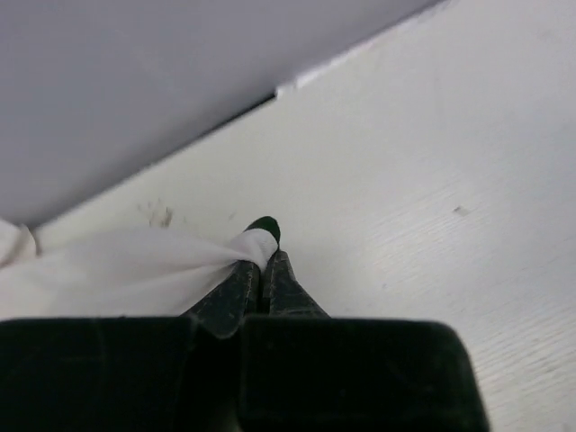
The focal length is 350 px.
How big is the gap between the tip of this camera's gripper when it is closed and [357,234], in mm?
178

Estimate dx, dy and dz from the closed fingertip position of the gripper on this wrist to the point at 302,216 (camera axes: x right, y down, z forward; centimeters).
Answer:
(2.5, -1.9, 17.2)

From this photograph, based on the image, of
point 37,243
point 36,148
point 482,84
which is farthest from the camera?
point 37,243

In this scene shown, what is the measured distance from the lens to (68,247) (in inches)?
13.59

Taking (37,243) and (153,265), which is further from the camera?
(37,243)

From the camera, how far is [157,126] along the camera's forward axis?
0.316 m

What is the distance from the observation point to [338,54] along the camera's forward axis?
13.43 inches

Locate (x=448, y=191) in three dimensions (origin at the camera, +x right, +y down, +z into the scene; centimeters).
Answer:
(14.5, -2.4, 30.5)

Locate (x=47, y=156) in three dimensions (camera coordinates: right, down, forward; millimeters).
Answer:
(-189, -51, 282)

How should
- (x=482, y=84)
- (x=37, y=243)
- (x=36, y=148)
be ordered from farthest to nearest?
1. (x=37, y=243)
2. (x=482, y=84)
3. (x=36, y=148)

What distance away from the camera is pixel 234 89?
31.8 centimetres

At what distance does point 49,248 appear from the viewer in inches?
14.05

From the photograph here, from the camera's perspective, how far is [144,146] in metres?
0.332

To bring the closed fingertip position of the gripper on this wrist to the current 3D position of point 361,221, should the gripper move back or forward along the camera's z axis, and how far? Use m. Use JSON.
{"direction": "forward", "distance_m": 0.163}

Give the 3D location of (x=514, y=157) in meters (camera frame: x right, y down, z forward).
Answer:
(0.201, -0.053, 0.301)

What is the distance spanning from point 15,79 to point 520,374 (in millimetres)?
409

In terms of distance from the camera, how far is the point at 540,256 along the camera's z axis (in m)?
0.286

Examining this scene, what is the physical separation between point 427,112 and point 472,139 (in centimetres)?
4.7

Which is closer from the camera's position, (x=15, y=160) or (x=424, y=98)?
(x=15, y=160)

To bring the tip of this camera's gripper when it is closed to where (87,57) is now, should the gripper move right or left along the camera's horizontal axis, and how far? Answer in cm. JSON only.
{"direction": "left", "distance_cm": 11.5}

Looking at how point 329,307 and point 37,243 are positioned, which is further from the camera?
point 37,243

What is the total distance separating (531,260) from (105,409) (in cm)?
33.8

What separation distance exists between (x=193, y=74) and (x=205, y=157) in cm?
8.9

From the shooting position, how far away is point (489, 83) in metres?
0.316

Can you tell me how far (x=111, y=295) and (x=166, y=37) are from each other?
227 mm

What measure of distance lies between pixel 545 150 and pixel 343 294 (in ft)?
0.697

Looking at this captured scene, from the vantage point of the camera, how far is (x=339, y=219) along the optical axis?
1.038ft
